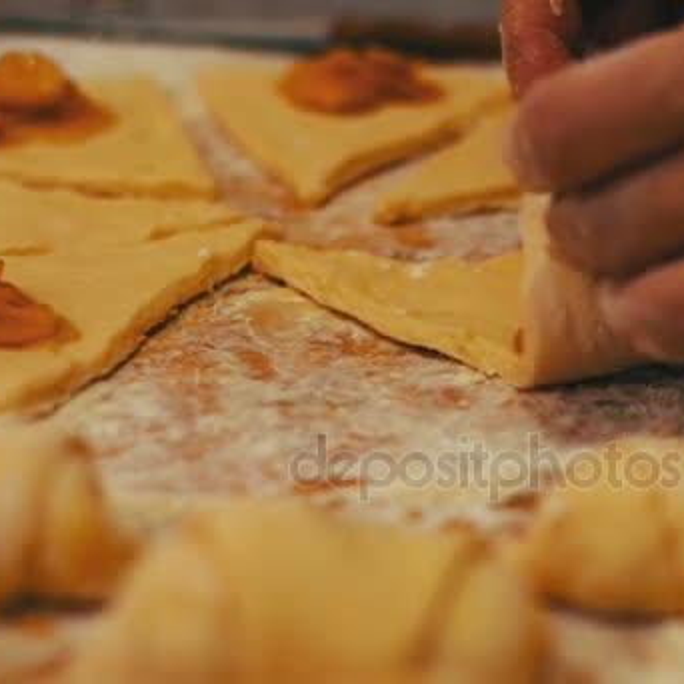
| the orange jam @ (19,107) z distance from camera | 52 cm |
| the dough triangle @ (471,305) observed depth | 44 cm |
